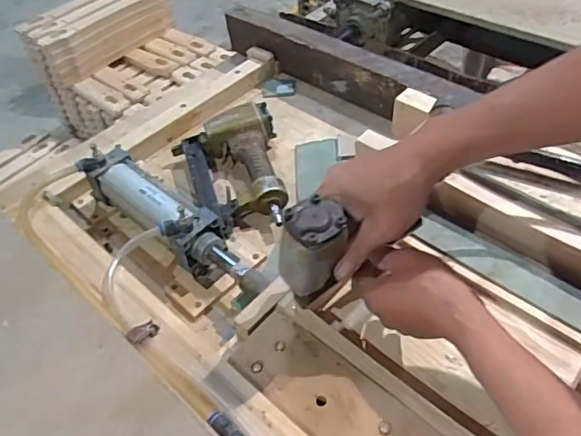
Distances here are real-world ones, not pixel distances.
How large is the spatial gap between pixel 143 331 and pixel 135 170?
0.267 m

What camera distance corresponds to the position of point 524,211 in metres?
0.592

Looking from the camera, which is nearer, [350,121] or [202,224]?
[202,224]

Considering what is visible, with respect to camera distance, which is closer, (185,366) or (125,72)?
(185,366)

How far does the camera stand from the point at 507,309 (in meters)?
0.569

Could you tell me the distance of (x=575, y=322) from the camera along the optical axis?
54.0 cm

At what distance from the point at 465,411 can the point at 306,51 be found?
617 mm

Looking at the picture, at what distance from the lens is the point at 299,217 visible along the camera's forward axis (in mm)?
414

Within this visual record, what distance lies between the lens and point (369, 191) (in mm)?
429

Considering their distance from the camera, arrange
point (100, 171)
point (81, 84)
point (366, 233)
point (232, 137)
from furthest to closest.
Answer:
point (81, 84)
point (232, 137)
point (100, 171)
point (366, 233)

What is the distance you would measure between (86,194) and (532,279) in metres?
0.615

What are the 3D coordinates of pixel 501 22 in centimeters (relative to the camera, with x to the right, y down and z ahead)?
(32.9, -30.6, 78.2)

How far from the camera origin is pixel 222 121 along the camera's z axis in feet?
2.508

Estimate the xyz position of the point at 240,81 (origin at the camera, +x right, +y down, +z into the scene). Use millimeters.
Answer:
(-89, -241, 883)

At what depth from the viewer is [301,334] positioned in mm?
505

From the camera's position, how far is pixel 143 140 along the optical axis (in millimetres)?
793

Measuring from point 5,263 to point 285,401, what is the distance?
297 millimetres

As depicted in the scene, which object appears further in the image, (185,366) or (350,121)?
(350,121)

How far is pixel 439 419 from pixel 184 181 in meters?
0.512

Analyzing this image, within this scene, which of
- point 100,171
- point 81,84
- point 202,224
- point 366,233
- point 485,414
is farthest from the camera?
point 81,84

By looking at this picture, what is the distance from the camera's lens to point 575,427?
32.0 centimetres

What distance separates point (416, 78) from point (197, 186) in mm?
370

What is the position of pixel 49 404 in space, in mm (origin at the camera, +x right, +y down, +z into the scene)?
(-185, 143, 383)
